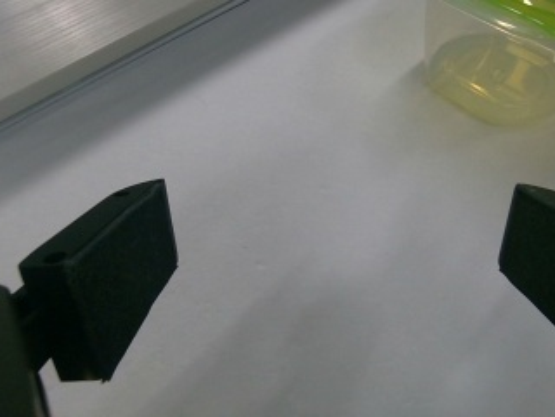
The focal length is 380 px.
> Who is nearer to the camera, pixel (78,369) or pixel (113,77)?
Pixel (78,369).
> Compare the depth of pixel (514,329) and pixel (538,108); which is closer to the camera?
Pixel (514,329).
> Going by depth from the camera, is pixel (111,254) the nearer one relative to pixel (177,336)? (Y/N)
Y.
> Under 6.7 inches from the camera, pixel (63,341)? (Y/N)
Y.
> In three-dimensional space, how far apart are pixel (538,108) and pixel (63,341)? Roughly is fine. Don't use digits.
Eight inches.
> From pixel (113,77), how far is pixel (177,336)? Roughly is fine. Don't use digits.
Six inches.
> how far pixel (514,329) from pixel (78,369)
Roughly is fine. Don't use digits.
Five inches.
